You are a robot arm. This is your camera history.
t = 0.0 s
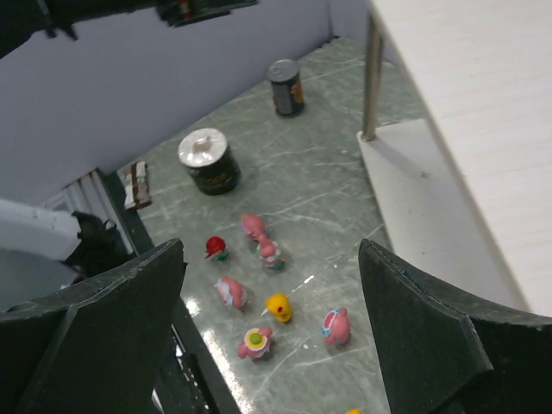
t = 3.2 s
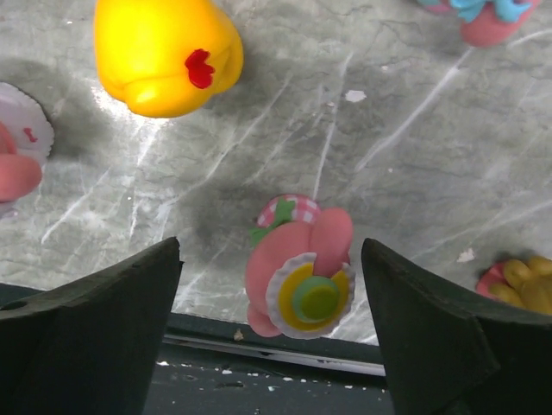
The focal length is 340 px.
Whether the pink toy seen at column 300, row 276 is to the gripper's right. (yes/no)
Yes.
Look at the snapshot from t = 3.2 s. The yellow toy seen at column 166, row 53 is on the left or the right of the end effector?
Left.
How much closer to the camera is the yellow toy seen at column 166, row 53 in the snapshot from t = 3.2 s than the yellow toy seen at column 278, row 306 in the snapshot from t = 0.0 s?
43.9 cm.
